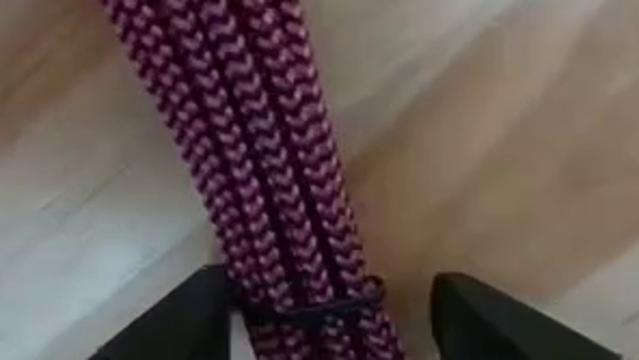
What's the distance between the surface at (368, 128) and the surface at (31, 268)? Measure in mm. Around 59 millimetres.
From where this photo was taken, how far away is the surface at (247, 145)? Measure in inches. The depth is 3.8 inches.
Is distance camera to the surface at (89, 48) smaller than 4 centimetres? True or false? False
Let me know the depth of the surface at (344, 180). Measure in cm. Depth: 10.7 centimetres.
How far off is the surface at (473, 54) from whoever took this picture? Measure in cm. I'd say 10.0 centimetres.
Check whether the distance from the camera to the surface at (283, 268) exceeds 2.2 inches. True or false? True
